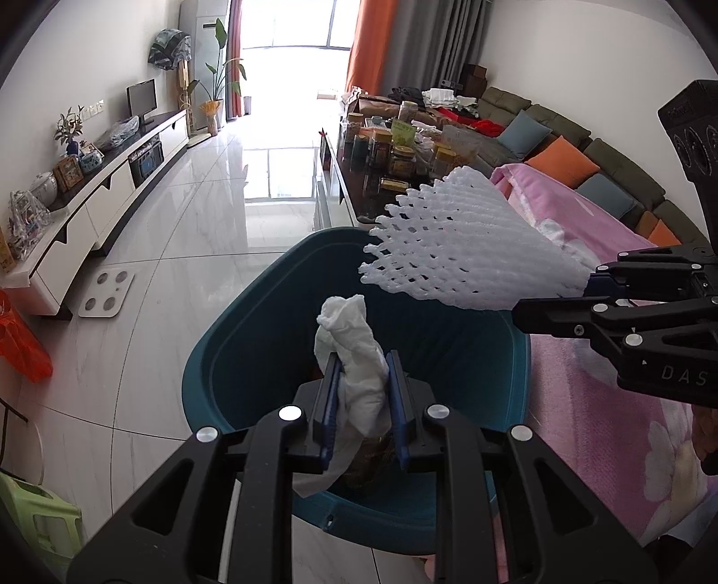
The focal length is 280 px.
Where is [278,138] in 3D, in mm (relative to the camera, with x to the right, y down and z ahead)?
(-803, -1459, 2291)

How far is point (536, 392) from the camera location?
0.133 meters

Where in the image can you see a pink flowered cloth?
(605, 404)

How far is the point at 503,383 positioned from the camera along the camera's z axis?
16.3 centimetres

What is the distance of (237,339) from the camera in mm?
156

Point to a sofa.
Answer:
(615, 166)

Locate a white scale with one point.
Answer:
(105, 294)

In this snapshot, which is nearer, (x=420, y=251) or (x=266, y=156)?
(x=420, y=251)

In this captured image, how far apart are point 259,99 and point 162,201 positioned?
2860mm

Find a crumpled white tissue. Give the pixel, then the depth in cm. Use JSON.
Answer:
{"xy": [355, 346], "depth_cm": 9.4}

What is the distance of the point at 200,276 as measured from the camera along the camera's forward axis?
39.94 inches

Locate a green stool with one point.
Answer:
(41, 520)

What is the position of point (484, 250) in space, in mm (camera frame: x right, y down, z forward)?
(58, -19, 122)

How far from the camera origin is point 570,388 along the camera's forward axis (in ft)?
0.357

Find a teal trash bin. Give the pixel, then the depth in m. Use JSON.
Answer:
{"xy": [250, 323], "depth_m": 0.166}

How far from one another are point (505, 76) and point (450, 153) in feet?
8.994

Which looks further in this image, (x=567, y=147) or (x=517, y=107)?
(x=517, y=107)

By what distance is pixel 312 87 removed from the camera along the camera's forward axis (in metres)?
3.298

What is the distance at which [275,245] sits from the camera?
1.231 meters

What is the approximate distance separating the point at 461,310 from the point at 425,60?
375.3 cm

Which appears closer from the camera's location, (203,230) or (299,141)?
(203,230)

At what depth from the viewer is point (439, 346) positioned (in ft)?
0.798

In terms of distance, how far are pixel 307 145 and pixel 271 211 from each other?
1183 mm
